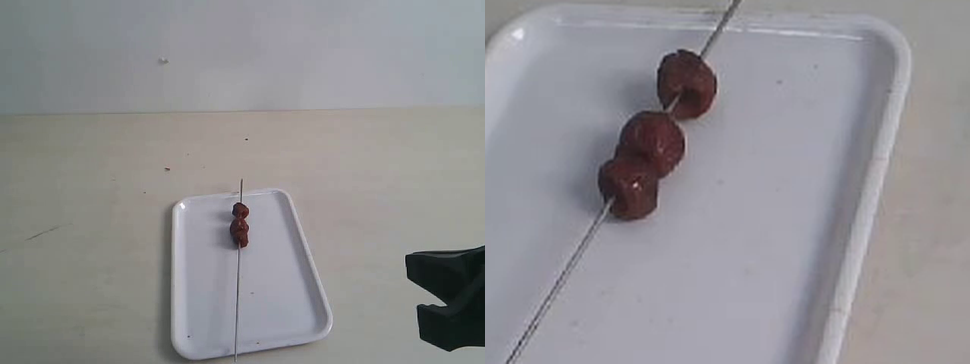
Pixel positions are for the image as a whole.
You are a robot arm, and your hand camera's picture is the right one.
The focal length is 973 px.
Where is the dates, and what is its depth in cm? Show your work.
Pixel: (653, 141)
Edges: (625, 127), (685, 155)
Apparent size = sqrt((685 - 625)^2 + (155 - 127)^2) = 66 px
Physical size: about 2.5 cm
Depth = focal length * physical size / apparent size = 973 * 2.5 / 66 = 36.9 cm
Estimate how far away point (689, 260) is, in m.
0.366
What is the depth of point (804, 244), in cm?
35.9
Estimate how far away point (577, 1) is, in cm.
46.6
